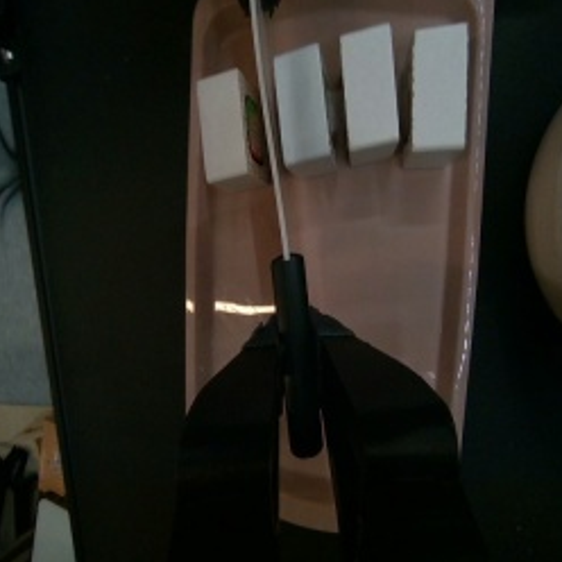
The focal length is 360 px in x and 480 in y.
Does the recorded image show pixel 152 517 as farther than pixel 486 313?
Yes

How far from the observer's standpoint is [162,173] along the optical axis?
0.734 ft

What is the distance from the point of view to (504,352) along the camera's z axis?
0.593 ft

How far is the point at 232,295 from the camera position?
20.9 cm

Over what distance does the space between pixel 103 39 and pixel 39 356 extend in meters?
0.294

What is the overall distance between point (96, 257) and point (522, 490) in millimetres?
270

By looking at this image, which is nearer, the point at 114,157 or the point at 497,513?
the point at 497,513

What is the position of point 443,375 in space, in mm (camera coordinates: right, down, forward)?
(83, 36, 182)

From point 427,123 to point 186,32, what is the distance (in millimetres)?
153

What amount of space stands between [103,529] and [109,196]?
0.171 meters

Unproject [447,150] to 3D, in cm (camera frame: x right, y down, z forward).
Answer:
(7.0, -4.1, 14.7)

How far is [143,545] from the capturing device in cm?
23.7

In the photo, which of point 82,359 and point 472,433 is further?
point 82,359

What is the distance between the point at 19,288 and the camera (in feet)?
1.305

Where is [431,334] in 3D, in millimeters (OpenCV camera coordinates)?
(78, 21, 184)

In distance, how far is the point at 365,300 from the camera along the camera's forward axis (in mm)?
191

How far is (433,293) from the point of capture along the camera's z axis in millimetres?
183

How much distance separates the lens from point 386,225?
18.7cm

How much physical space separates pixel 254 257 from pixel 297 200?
0.114ft

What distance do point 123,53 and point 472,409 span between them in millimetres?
261

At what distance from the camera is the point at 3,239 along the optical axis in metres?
0.402
